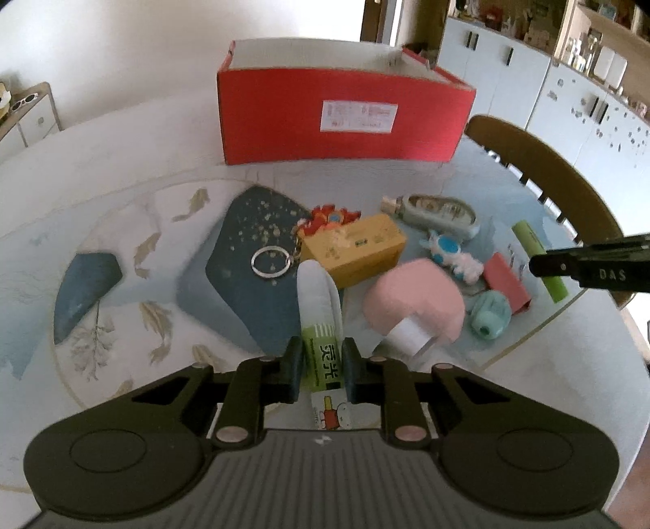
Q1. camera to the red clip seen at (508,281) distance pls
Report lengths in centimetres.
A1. 21.4 cm

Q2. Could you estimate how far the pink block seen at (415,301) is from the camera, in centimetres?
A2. 19.0 cm

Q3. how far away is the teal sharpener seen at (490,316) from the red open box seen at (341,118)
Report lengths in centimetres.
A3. 23.2 cm

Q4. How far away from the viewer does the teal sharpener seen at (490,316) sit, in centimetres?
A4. 19.0 cm

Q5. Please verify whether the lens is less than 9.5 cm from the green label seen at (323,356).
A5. no

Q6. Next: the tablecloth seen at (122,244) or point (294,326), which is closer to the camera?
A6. point (294,326)

